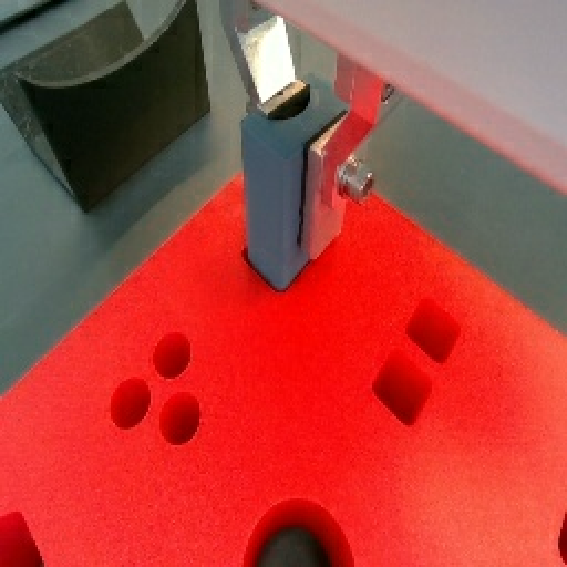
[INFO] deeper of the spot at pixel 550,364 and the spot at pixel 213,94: the spot at pixel 213,94
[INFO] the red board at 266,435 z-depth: 12 cm
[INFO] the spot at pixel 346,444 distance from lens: 12 cm
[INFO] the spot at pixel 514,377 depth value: 13 cm
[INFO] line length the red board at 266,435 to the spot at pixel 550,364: 11 cm
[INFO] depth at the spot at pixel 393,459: 12 cm
